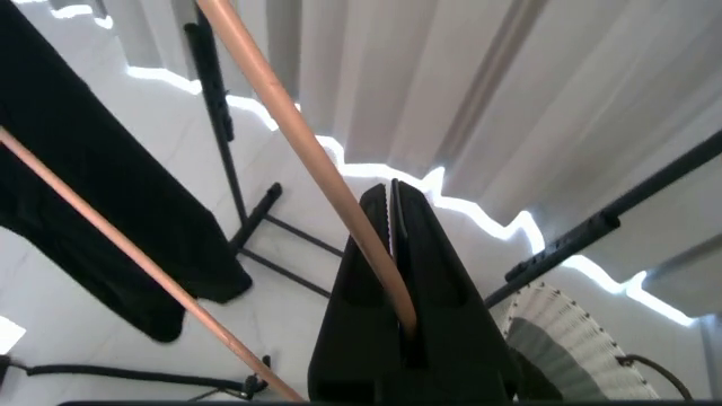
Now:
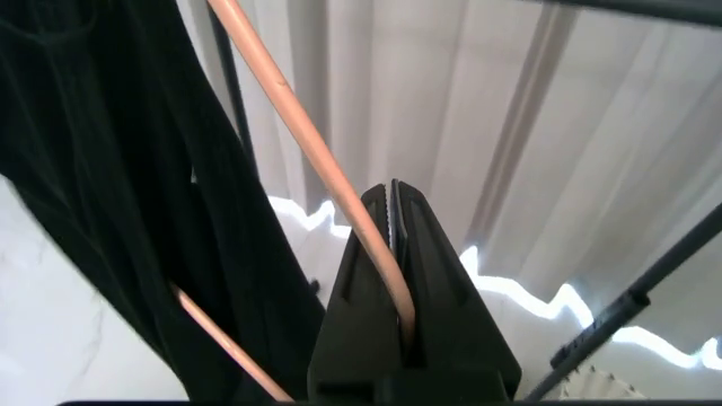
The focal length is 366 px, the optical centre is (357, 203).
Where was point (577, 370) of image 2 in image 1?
[528, 285]
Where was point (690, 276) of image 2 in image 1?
[644, 211]
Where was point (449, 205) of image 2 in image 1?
[425, 118]
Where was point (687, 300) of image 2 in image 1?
[633, 232]
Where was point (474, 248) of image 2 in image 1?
[441, 169]
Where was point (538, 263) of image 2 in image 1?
[504, 186]
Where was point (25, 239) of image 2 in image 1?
out of view
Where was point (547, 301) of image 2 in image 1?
[504, 225]
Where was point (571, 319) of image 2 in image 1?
[524, 241]
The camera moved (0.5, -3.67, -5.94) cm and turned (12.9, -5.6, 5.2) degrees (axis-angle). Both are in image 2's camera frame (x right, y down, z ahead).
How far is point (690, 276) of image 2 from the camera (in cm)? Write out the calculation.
Match in image 1: (644, 211)
Lens distortion: too large to triangulate
Depth by eye ≈ 90.3 cm
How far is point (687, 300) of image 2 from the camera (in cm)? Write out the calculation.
Match in image 1: (633, 232)
Lens distortion: too large to triangulate
Depth by eye ≈ 95.7 cm
